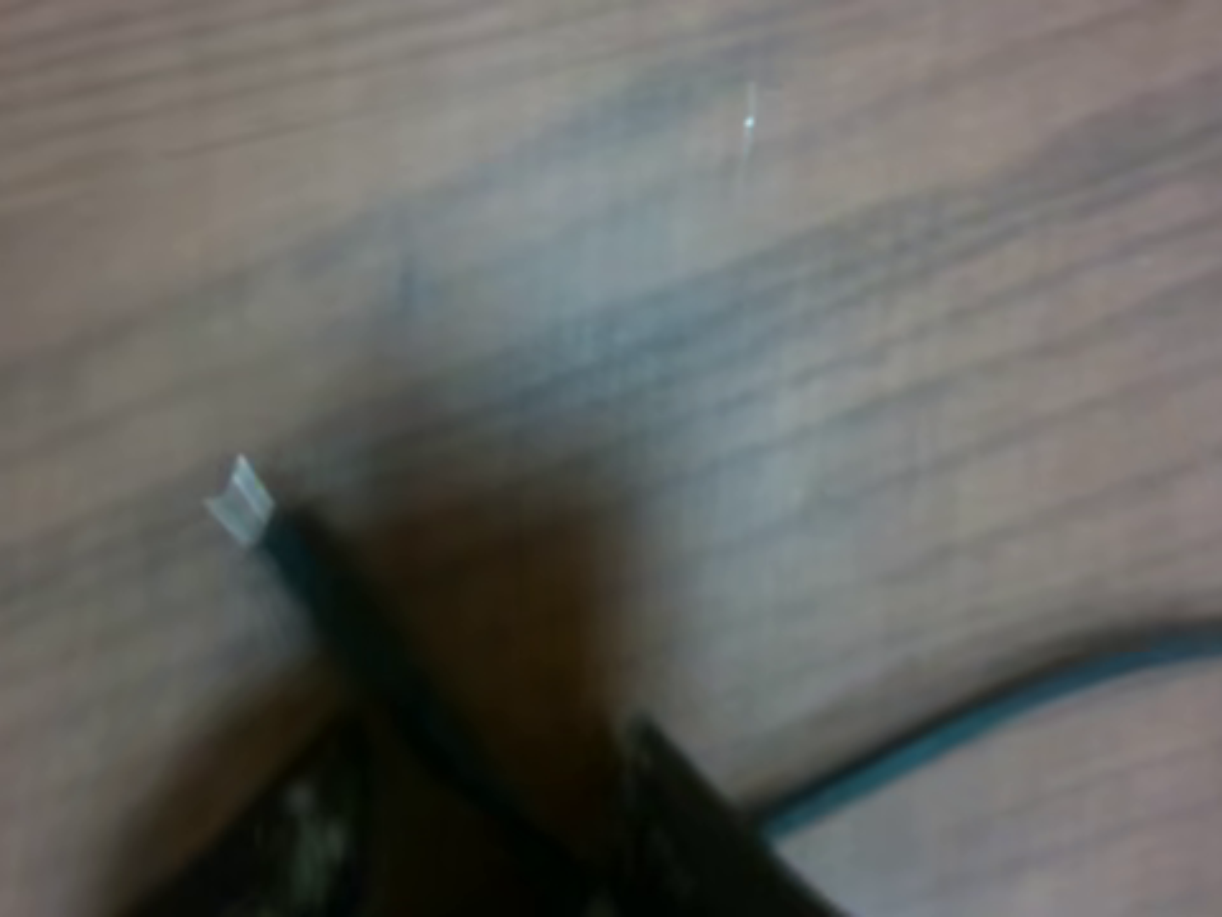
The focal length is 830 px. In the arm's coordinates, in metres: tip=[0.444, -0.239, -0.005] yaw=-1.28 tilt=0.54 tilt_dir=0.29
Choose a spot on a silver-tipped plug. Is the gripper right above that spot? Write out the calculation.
Silver-tipped plug: pixel (240, 508)
Where the gripper would land: (494, 745)
Gap right in the image: about -0.031 m
Gap up in the image: about 0.028 m
Image right, in the arm's axes = (cos(yaw), sin(yaw)) = (cos(-1.28), sin(-1.28)) = (0.287, -0.958)
Image up, in the arm's axes = (-sin(yaw), cos(yaw)) = (0.958, 0.287)
Move = gap right * image right + gap up * image up = -0.031 * (0.287, -0.958) + 0.028 * (0.958, 0.287) = (0.018, 0.038) m
Goal = tip + move = (0.444, -0.239) + (0.018, 0.038) = (0.462, -0.201) m
Distance to move = sqrt(0.018^2 + 0.038^2) = 0.042 m
Lined up (within 0.02 m)? 0.042 >= 0.02, so no
